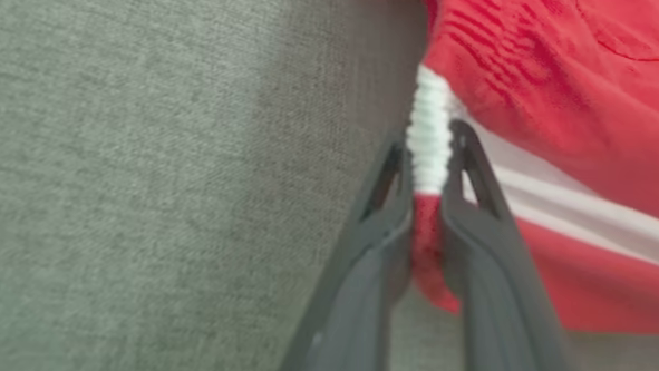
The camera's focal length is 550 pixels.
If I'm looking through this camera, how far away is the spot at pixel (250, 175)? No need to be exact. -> It's 0.14 meters away.
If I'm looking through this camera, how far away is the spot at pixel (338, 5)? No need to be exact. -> It's 0.17 meters away.
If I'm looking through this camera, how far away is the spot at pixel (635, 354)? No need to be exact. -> It's 0.18 meters away.
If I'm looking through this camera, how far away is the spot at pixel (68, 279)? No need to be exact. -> It's 0.12 meters away.
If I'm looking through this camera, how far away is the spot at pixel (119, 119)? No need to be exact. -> It's 0.13 meters away.
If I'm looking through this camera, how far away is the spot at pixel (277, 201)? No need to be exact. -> It's 0.14 meters away.
